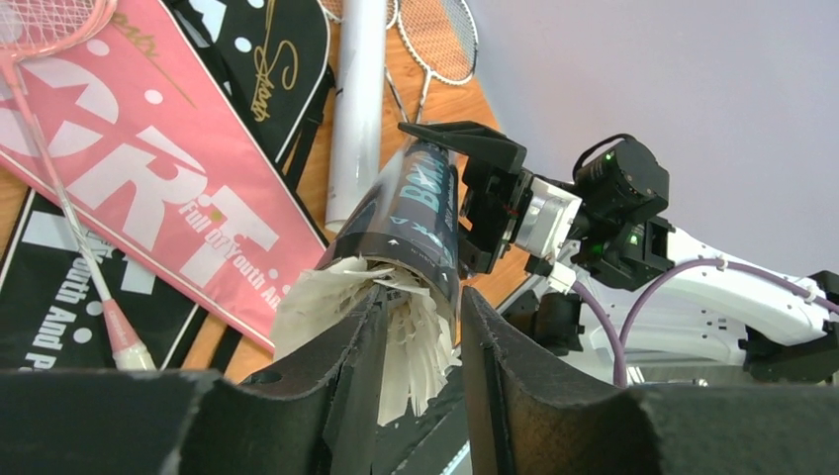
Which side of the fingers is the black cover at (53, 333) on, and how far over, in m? Should be 0.310m to the left.
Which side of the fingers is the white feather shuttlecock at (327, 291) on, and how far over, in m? Should be 0.036m to the left.
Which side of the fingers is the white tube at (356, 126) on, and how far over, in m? Should be 0.092m to the left.
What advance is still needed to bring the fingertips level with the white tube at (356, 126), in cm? 38.6cm along the approach axis.
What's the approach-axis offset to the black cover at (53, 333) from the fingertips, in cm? 8.0cm in the pointing direction.
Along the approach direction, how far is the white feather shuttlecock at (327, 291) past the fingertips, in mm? Close to 7mm.
